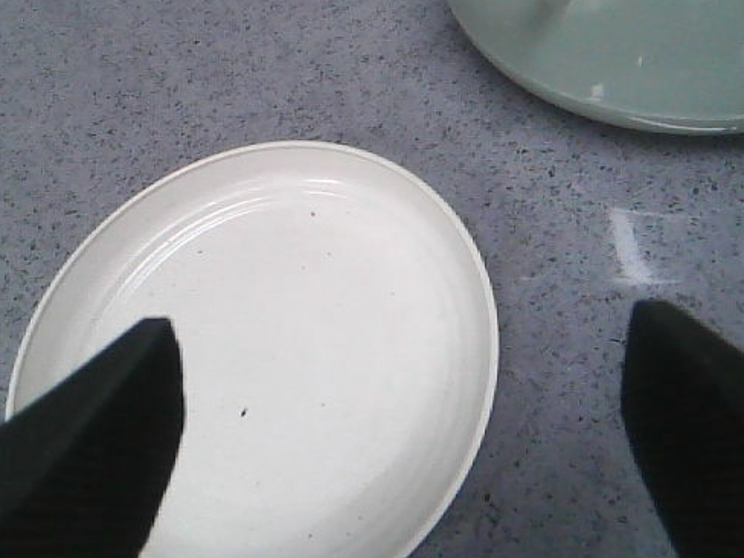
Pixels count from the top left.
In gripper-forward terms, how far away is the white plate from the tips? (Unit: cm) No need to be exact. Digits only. 18
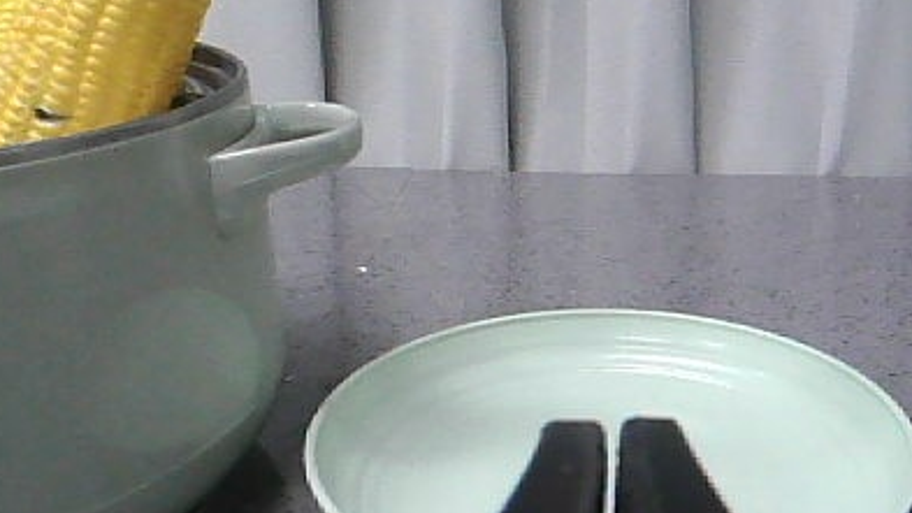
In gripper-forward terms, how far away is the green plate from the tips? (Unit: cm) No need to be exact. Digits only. 24
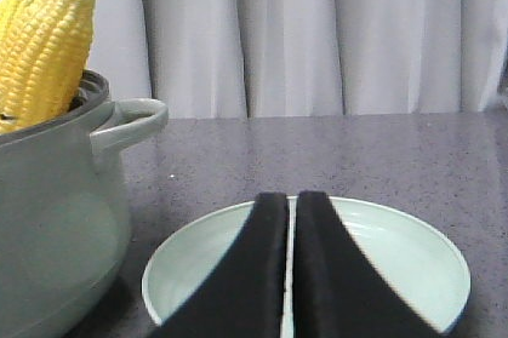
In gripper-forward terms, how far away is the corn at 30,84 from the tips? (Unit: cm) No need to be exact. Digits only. 20
